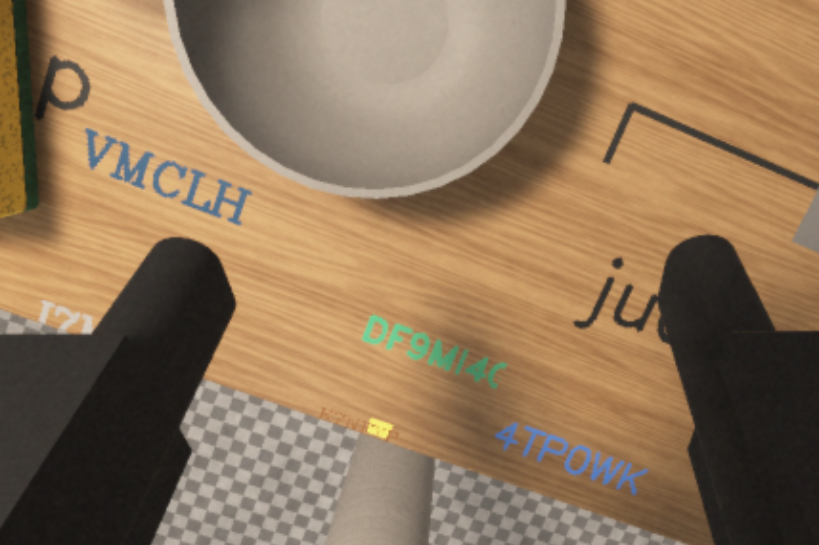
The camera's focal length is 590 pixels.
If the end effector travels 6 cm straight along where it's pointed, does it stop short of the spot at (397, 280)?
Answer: Yes
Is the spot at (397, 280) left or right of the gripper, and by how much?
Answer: Left 3.1 cm
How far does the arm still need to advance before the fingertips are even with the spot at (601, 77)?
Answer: Around 13.3 cm
